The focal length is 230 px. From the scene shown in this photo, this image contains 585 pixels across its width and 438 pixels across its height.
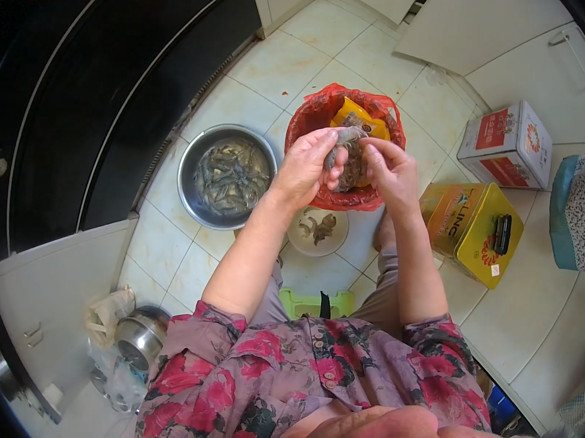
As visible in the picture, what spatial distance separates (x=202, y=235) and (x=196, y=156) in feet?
0.99

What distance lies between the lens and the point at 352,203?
0.48m

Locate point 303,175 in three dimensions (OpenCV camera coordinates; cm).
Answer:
(1.3, -5.3, 27.2)

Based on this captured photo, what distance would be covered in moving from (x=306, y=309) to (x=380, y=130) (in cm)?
60.7

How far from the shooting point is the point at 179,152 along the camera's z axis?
78.0 centimetres

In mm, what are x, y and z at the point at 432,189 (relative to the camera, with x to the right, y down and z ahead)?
(514, -115, 710)

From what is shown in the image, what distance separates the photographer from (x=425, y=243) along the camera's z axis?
0.934ft

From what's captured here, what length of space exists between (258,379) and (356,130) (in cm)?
34.2

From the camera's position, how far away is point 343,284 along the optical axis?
814 millimetres

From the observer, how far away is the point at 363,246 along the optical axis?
0.80m

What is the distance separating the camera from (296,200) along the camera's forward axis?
290 millimetres

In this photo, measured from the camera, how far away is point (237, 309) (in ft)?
0.99

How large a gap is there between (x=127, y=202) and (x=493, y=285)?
1294 millimetres

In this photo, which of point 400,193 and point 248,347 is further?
point 400,193

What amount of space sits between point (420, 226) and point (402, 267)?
0.08 meters

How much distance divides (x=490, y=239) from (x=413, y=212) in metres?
0.40

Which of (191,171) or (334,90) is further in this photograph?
(191,171)

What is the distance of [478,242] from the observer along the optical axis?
1.407ft

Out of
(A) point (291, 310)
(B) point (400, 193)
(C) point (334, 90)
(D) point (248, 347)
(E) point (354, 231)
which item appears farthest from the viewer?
(E) point (354, 231)

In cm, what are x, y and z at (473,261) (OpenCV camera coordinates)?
(46.5, 10.5, 43.4)

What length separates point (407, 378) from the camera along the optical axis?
18.2cm

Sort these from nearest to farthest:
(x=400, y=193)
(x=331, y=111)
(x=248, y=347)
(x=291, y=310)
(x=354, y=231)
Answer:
(x=248, y=347), (x=400, y=193), (x=331, y=111), (x=291, y=310), (x=354, y=231)

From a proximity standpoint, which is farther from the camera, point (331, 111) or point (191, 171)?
point (191, 171)
